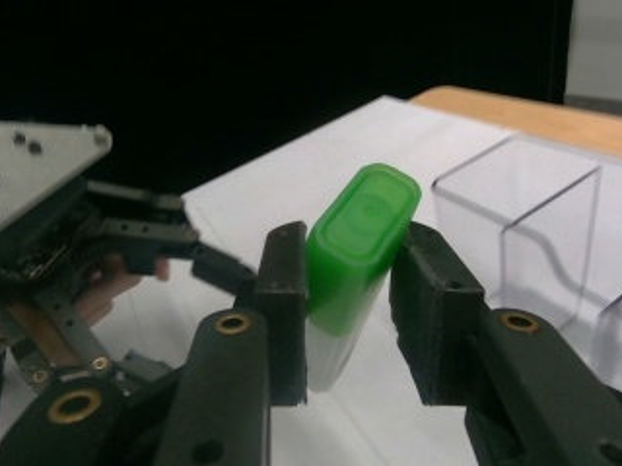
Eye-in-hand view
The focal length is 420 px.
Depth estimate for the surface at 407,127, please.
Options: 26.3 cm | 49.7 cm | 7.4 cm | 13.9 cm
49.7 cm
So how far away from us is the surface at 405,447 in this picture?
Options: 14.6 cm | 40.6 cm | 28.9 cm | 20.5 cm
20.5 cm
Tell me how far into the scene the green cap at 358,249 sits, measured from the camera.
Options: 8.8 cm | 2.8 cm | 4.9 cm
8.8 cm
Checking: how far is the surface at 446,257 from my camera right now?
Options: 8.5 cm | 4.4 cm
8.5 cm
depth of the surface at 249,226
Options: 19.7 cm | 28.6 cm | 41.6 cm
41.6 cm
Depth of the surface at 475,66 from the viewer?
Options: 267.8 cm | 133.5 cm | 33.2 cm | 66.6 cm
133.5 cm
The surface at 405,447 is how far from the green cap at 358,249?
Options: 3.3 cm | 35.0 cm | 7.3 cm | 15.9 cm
15.9 cm
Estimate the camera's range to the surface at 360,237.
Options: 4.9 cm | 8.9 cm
8.9 cm
